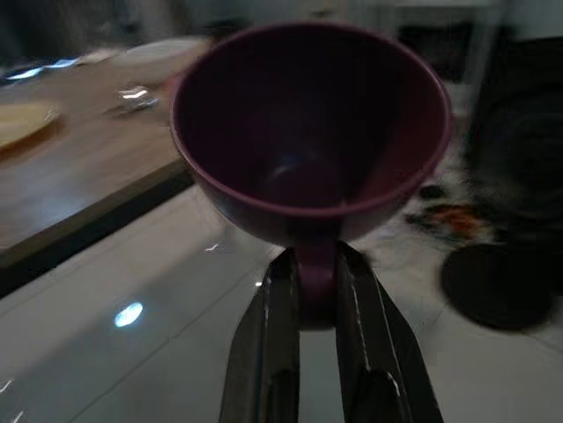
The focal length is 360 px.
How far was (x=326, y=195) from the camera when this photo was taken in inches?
5.61

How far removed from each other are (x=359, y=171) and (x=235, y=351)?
3.42 inches

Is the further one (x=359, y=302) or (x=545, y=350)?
(x=545, y=350)

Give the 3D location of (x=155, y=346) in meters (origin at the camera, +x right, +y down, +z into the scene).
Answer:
(-0.352, 0.379, 1.009)

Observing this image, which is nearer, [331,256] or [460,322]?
[331,256]

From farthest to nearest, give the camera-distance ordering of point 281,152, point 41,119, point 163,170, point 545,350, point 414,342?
point 545,350 → point 41,119 → point 163,170 → point 281,152 → point 414,342

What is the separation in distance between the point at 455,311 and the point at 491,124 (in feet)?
1.650

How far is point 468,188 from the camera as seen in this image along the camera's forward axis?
0.852 m

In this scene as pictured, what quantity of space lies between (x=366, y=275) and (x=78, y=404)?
3.513 feet

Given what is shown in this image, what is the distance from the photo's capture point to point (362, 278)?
0.276ft

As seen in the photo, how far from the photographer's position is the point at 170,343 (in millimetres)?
1011

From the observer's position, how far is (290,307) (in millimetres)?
77

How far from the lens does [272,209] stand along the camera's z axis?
87 millimetres

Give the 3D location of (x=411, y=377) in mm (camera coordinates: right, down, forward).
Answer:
(24, 30, 65)

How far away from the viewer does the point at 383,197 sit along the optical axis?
0.088 meters

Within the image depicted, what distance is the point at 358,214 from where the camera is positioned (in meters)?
0.089

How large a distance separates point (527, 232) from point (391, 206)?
95.3 centimetres

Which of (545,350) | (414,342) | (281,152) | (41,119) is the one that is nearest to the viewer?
(414,342)

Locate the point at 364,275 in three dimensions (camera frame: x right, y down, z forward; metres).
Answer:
(0.020, 0.015, 0.085)

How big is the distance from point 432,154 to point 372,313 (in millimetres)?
42

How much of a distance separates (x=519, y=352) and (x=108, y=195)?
0.966m

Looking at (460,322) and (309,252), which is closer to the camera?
(309,252)

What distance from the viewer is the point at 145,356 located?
38.81 inches
